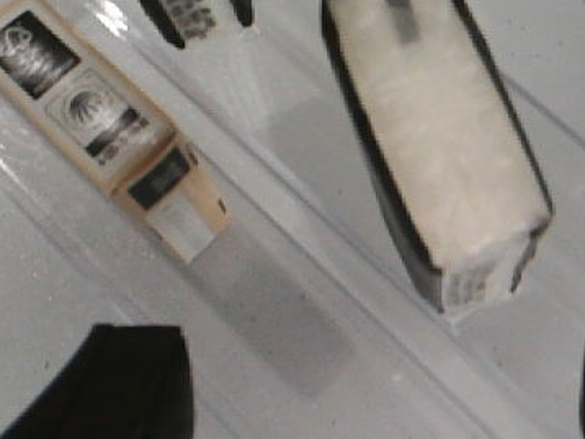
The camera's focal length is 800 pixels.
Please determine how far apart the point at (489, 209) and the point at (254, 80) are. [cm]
18.4 cm
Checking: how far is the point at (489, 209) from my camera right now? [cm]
12.7 cm
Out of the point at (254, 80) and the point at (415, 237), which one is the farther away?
the point at (254, 80)
